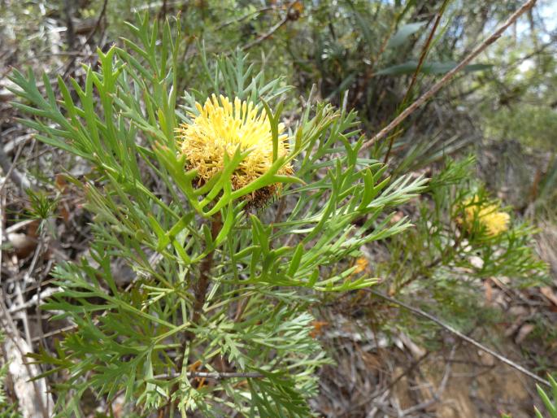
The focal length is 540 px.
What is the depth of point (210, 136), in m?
0.171
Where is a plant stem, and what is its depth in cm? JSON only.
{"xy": [198, 298], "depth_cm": 20.8}
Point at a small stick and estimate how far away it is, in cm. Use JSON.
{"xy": [461, 336], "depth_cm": 26.8}
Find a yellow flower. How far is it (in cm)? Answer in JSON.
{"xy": [228, 138], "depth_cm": 17.1}
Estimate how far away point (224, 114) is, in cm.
17.5
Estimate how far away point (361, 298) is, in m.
0.331
